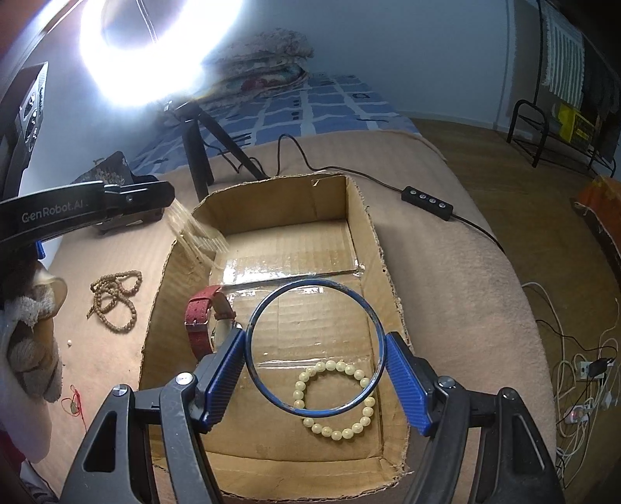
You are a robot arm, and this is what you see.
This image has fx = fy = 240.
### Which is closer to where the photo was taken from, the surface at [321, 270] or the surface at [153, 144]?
surface at [321, 270]

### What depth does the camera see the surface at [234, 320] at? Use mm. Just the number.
206

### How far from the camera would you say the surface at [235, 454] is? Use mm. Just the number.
138

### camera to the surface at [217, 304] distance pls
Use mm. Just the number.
177

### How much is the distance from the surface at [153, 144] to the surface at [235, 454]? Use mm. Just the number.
1100

